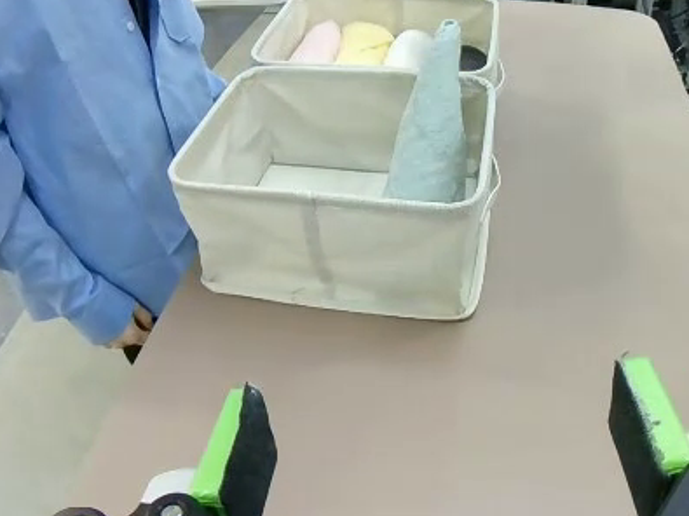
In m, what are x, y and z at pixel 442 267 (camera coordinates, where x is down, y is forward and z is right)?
(0.009, 0.536, 0.083)

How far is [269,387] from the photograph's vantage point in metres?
0.552

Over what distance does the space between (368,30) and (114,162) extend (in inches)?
15.45

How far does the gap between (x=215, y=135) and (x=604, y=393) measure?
1.493ft

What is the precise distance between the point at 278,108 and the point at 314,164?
0.085 meters

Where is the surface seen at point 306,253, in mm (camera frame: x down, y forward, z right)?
(-4, 561, -34)

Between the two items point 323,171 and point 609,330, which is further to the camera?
point 323,171

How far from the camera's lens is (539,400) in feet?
1.696

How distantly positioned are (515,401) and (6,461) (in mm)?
1491

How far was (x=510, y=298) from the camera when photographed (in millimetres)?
598

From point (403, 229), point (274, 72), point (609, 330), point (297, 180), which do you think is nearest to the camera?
point (403, 229)

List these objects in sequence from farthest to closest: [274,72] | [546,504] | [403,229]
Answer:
[274,72], [403,229], [546,504]

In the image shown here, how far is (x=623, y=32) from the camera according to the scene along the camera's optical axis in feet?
3.232

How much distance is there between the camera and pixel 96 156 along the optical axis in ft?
2.317

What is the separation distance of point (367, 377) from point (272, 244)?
0.473ft

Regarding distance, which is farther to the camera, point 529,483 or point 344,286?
point 344,286

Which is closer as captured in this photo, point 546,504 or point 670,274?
point 546,504

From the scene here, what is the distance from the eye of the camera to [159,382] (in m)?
0.562

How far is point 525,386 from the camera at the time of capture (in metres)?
0.530

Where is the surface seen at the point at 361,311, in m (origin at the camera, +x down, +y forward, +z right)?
(0.051, 0.602, 0.016)

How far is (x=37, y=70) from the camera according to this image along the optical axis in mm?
621

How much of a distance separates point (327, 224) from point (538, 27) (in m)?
0.700

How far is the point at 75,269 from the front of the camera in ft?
2.516
